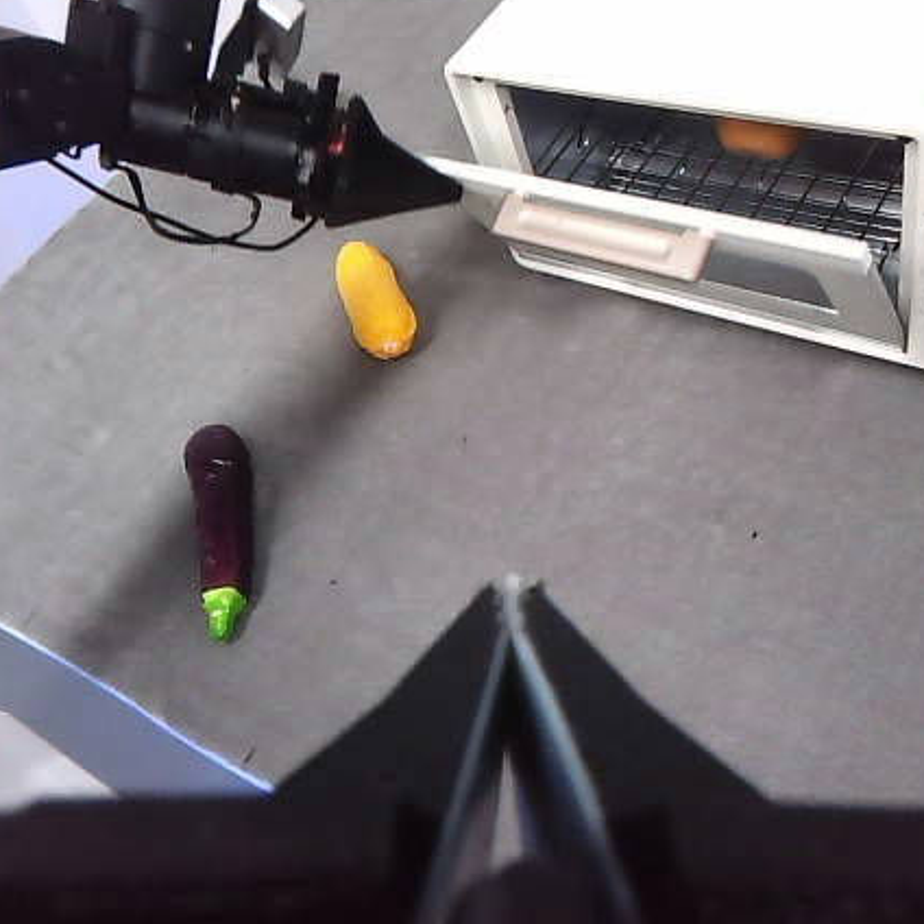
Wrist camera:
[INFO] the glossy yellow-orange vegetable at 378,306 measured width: 46 mm
